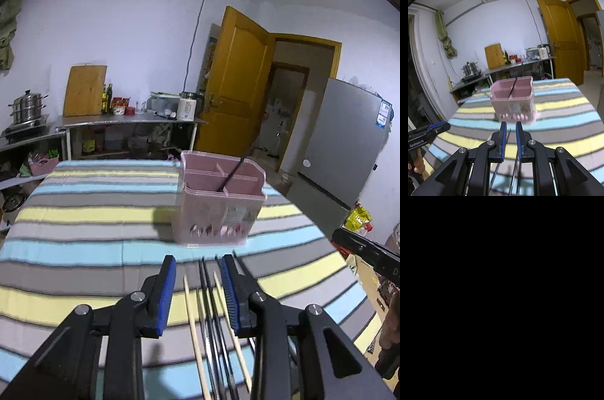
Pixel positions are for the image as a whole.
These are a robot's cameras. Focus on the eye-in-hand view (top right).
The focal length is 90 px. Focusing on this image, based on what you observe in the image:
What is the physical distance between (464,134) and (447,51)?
1.762 meters

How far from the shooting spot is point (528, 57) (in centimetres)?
160.5

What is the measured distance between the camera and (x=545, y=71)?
1627 millimetres

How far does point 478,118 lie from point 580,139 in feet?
1.374

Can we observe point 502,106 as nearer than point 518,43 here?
Yes

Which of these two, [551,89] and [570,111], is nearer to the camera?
[570,111]

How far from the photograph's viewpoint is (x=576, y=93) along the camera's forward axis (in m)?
0.348

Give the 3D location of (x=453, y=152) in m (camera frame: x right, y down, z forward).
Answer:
(-0.209, 0.207, 0.274)

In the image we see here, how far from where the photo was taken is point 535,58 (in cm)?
140.0

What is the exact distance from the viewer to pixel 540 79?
1.463m

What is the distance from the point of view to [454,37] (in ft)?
4.463

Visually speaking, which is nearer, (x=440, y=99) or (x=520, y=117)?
(x=520, y=117)

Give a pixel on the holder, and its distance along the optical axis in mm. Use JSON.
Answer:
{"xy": [514, 102], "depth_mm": 279}

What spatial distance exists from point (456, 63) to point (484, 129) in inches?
69.87

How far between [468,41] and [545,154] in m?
1.964

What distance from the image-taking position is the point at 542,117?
1.032ft

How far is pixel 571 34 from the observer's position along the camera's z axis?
43.34 inches

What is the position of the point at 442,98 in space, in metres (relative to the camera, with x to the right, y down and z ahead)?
(-0.967, -0.001, 1.173)
